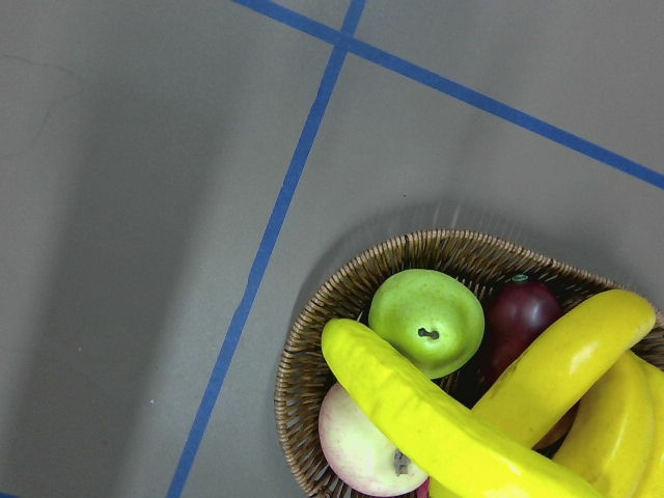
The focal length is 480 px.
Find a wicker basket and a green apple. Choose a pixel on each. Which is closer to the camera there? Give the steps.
Wicker basket: at (480, 259), depth ~ 32.5 cm
Green apple: at (422, 311), depth ~ 29.3 cm
Depths: 29.3 < 32.5
Answer: green apple
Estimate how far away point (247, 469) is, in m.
0.37
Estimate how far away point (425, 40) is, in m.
0.35
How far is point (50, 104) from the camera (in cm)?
33.0
